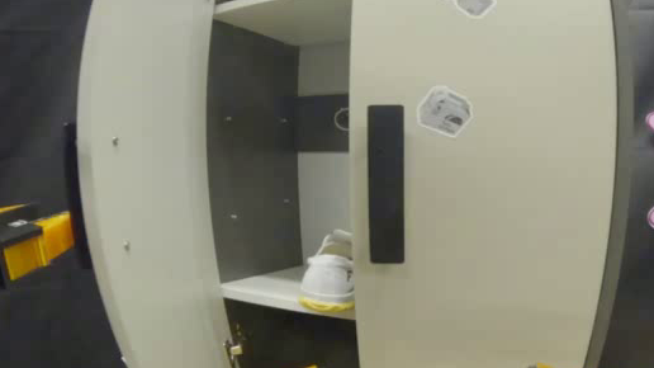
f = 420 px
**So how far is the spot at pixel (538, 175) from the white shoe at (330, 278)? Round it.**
27 centimeters

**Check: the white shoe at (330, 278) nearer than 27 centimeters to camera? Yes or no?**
no

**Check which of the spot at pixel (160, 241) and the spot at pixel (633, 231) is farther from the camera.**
the spot at pixel (633, 231)

